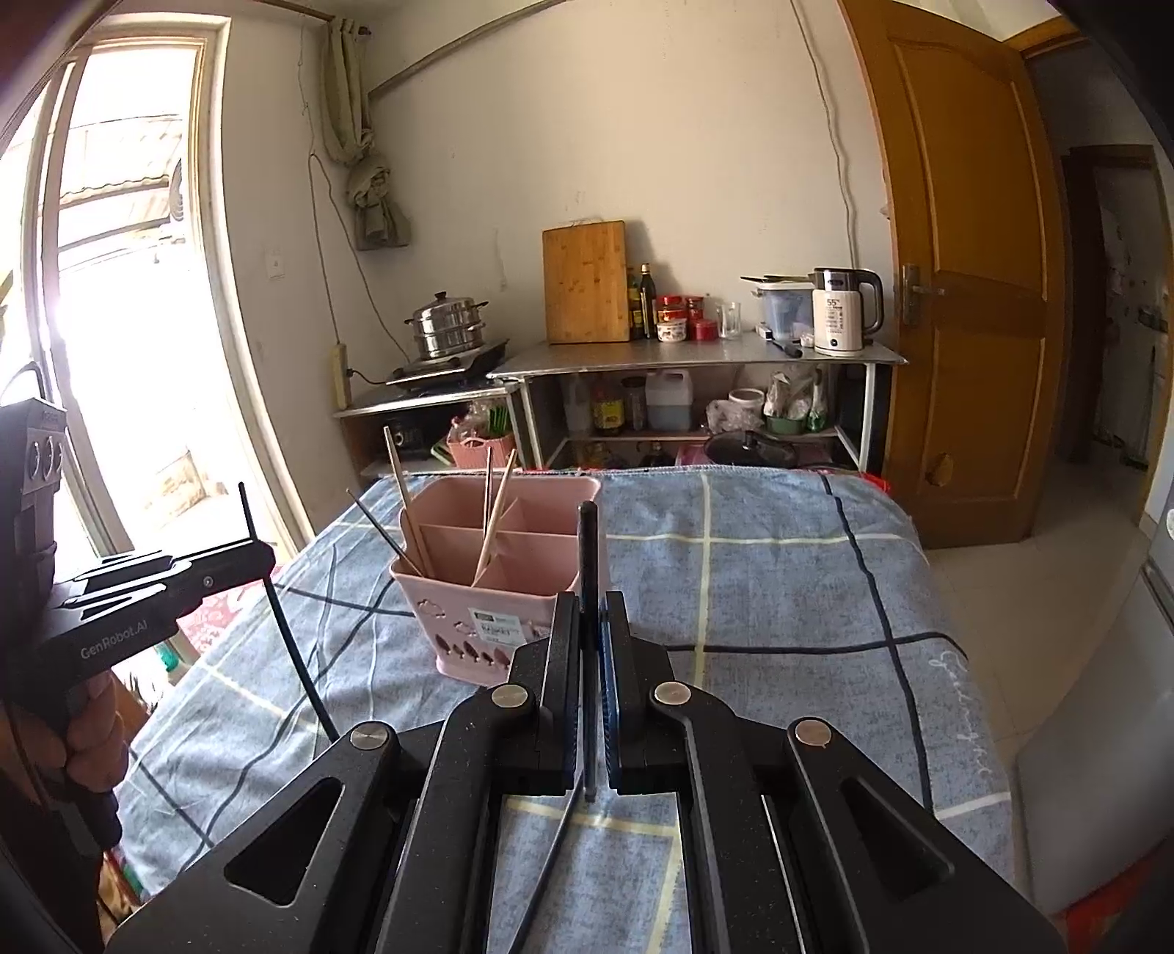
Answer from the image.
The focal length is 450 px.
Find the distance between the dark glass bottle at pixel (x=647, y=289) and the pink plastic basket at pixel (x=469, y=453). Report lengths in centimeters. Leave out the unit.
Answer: 82.1
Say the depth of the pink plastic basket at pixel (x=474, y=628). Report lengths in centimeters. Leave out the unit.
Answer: 30.5
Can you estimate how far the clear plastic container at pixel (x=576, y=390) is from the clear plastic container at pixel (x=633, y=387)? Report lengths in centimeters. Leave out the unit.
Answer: 20.1
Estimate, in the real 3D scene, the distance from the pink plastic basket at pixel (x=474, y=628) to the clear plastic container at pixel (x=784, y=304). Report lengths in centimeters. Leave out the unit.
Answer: 131.3
